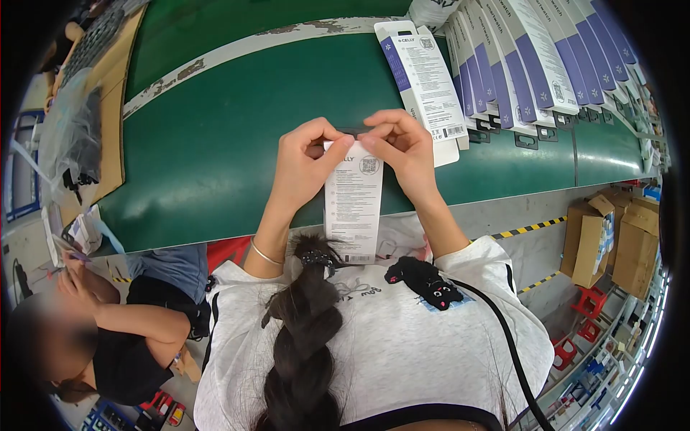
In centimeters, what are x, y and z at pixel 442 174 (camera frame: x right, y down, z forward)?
(16.0, -7.5, 31.3)

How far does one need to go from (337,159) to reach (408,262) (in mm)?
146

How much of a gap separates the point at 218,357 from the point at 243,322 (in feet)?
0.21

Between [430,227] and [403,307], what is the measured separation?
0.483 ft

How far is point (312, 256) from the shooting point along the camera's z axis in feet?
0.81

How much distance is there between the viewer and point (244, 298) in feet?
0.85

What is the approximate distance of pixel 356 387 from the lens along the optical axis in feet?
0.42

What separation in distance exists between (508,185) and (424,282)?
10.87 inches

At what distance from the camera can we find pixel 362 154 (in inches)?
9.65

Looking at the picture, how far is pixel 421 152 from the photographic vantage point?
22.5cm

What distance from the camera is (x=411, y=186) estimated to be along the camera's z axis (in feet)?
0.78

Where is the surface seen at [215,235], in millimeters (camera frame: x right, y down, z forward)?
(-210, 23, 333)

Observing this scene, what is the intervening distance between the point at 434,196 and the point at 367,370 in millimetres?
207

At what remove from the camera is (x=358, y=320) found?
0.19 m

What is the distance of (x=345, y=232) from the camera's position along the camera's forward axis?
0.30 meters

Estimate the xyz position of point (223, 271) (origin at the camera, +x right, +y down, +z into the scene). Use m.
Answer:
(-0.187, 0.079, 0.314)

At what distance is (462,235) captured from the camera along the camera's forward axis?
0.31 m

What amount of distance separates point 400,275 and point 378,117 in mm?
173
